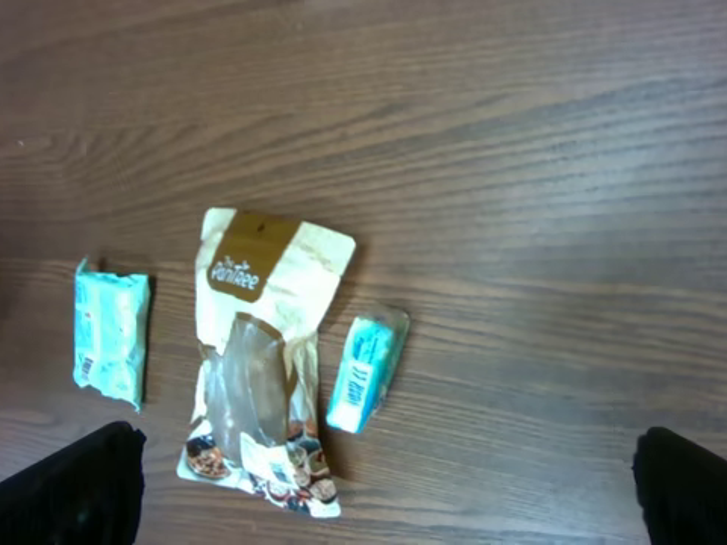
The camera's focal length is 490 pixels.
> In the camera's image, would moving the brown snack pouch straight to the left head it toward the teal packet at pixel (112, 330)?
yes
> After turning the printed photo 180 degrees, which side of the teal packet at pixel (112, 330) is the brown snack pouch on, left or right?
left
